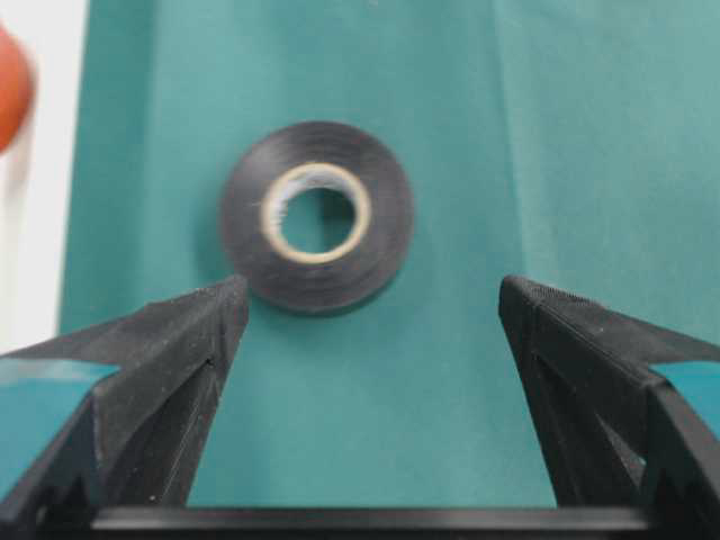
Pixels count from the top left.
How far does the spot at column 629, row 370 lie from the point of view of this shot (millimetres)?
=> about 97 millimetres
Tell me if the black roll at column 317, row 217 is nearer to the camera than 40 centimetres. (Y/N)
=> Y
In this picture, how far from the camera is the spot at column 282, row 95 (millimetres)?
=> about 285 millimetres
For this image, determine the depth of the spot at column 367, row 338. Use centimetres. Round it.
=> about 26 centimetres
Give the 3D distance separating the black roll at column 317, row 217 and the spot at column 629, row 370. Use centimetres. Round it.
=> about 18 centimetres
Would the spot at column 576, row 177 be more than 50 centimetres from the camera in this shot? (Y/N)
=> N
